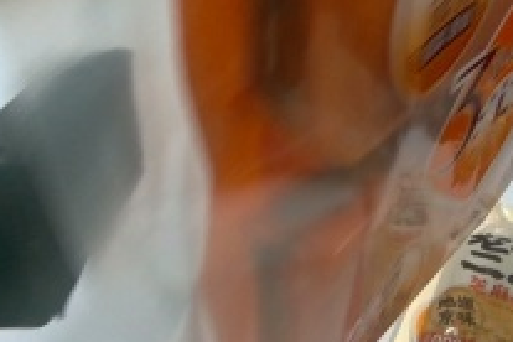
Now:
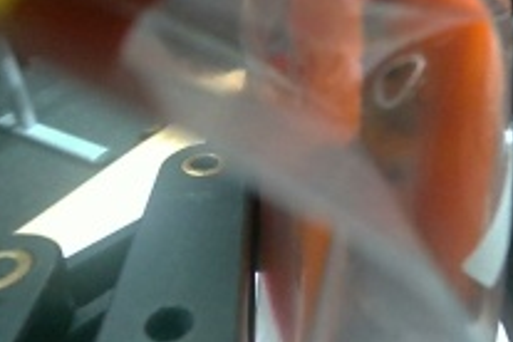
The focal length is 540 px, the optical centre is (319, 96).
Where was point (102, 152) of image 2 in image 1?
out of view
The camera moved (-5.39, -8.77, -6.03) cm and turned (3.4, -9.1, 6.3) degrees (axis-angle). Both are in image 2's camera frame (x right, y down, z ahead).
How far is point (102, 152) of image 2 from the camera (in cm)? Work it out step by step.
In image 1: out of view, so can't triangulate
Estimated depth ≈ 170.7 cm
